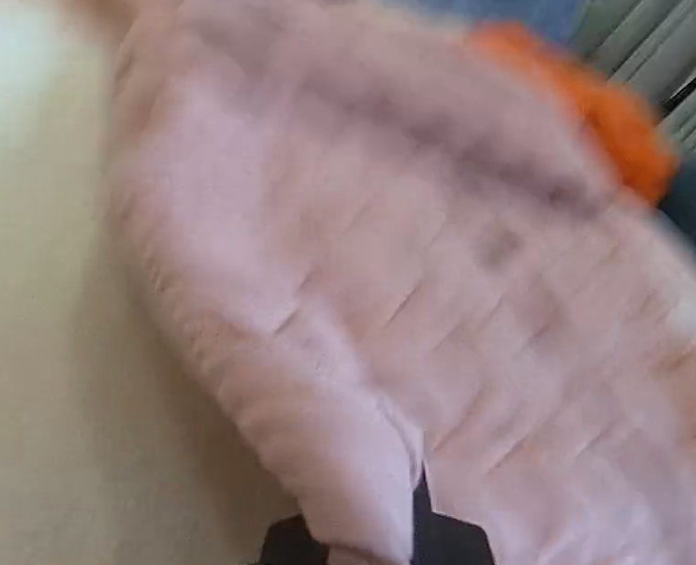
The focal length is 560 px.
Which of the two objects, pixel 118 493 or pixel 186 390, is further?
pixel 186 390

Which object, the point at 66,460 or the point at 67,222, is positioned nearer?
the point at 66,460

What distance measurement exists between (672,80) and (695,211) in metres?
1.03

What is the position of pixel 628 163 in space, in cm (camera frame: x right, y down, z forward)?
(33.9, -15.3, 61.1)

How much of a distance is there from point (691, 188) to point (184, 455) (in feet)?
2.31

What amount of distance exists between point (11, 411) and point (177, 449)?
5.3 centimetres

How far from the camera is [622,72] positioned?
1.49 meters

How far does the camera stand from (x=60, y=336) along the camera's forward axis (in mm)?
162

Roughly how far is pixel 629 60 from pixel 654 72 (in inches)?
4.04

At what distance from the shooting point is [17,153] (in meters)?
0.20

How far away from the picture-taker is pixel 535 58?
0.75m

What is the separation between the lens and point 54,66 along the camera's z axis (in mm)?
253

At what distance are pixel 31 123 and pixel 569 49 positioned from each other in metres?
1.75

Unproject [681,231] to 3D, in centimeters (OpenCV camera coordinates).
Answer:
(42.1, -7.4, 61.6)

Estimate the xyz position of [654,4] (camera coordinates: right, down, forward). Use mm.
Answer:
(940, -899, 1406)

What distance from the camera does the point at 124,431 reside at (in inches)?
6.09

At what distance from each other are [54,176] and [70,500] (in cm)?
13.3

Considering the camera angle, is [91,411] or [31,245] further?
[31,245]

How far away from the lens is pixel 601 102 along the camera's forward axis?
710 millimetres

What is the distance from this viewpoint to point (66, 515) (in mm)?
129

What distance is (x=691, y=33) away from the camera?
129.5 cm
